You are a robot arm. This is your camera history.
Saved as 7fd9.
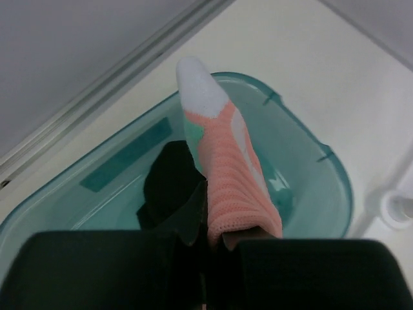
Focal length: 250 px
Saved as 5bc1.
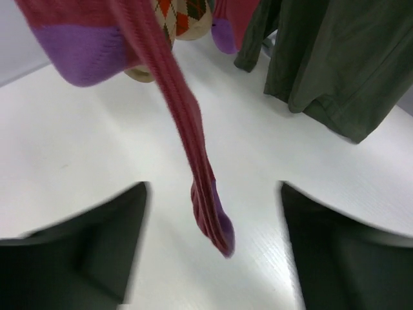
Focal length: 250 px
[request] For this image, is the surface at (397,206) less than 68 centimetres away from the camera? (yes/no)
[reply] yes
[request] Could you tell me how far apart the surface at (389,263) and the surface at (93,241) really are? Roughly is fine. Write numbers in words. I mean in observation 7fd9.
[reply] four centimetres
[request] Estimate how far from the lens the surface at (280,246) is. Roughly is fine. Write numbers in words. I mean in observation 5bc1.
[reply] thirty-four centimetres
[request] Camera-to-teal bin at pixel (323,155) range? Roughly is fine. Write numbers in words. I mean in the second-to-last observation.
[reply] thirty centimetres
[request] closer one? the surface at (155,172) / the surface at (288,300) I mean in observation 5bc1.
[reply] the surface at (288,300)
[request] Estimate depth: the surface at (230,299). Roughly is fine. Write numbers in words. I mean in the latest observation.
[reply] thirty-one centimetres
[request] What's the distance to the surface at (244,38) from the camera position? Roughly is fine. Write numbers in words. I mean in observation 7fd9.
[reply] forty-three centimetres
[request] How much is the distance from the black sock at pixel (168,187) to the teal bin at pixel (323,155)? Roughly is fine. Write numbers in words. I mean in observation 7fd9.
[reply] twenty centimetres
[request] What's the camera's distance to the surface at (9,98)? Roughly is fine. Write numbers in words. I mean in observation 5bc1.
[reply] forty-seven centimetres
